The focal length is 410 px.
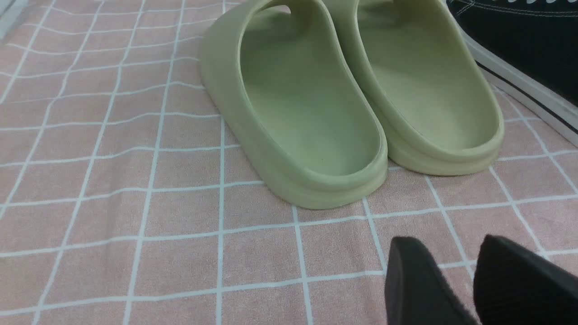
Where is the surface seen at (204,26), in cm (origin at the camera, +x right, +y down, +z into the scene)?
(-9.2, -15.0, 43.6)

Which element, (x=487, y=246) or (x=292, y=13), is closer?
(x=487, y=246)

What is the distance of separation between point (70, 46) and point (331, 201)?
32.3cm

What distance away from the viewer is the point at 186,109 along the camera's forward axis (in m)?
0.342

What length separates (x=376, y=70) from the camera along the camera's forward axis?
1.125 feet

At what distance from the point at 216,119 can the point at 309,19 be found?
110 mm

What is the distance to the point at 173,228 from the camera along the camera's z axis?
262 mm

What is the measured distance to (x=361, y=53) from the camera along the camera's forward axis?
305 millimetres

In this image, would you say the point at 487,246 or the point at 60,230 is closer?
the point at 487,246

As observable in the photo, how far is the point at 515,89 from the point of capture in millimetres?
344

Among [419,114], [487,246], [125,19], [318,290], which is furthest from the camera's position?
[125,19]

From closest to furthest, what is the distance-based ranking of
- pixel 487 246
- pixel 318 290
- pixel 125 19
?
pixel 487 246, pixel 318 290, pixel 125 19

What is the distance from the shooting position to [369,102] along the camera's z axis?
0.298m

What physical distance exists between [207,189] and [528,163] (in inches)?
9.07

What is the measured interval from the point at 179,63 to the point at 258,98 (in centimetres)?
11.0

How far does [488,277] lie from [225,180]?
20.8 cm

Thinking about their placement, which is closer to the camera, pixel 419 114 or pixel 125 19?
pixel 419 114

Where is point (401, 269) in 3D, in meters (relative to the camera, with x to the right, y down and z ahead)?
(0.026, 0.024, 0.097)

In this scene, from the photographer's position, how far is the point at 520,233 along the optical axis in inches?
10.08

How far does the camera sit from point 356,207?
0.271 m

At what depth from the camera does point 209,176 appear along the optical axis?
292 mm

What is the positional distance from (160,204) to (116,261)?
46 mm

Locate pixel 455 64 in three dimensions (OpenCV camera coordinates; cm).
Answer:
(12.9, -8.1, 32.1)
